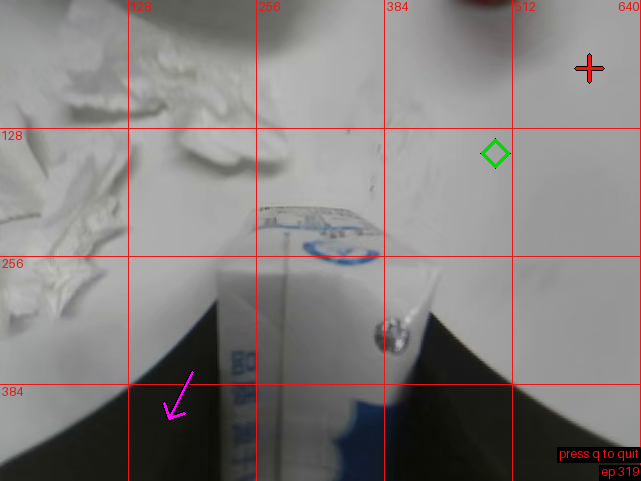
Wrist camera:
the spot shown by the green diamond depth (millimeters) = 260
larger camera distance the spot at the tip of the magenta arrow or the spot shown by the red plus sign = spot shown by the red plus sign
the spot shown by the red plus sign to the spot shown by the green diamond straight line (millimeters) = 69
